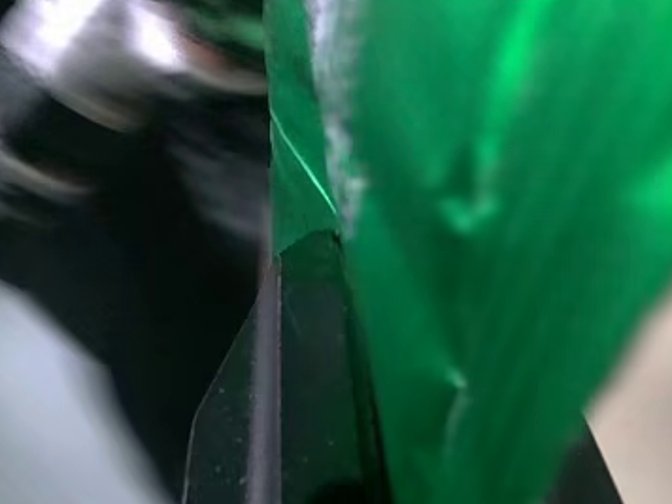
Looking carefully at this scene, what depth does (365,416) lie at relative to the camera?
6.3 centimetres

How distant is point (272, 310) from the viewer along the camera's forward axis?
6.9 cm

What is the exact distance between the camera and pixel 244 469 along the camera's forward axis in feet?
0.198

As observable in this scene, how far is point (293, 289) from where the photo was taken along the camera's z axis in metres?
0.071

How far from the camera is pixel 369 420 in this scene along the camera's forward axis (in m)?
0.063

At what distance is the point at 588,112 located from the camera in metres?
0.066

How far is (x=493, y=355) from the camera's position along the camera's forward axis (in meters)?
0.066
